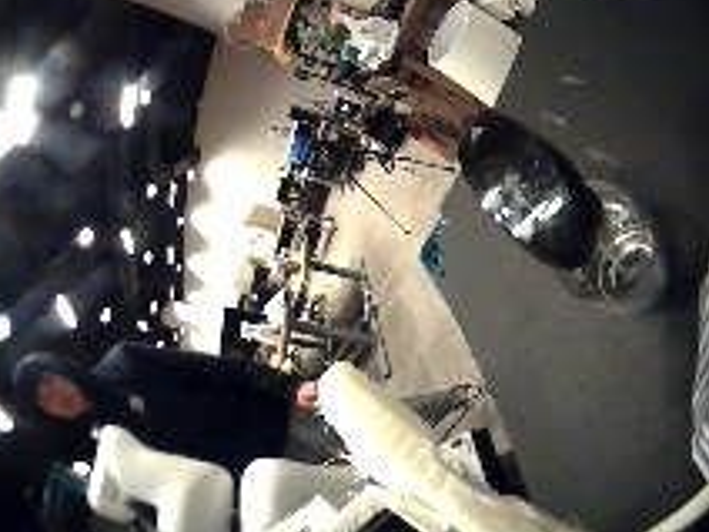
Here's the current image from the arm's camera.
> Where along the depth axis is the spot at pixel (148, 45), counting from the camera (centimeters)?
Around 216.7 centimeters.
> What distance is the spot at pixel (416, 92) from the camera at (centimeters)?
Around 96.1 centimeters.
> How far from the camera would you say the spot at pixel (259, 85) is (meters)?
Around 4.192 meters.
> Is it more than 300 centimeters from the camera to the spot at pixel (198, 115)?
Yes.
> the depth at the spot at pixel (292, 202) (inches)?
Around 207.7 inches.
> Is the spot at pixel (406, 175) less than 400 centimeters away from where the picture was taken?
Yes.
